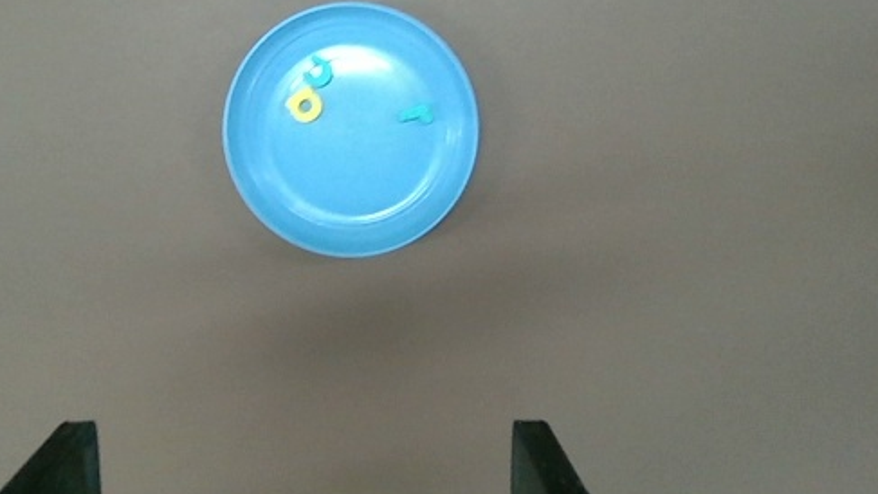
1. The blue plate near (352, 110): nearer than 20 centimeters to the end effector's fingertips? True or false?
false
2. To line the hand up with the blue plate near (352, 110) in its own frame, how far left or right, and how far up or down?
right 1.0 centimeters, up 7.6 centimeters
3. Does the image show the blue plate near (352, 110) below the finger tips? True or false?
false
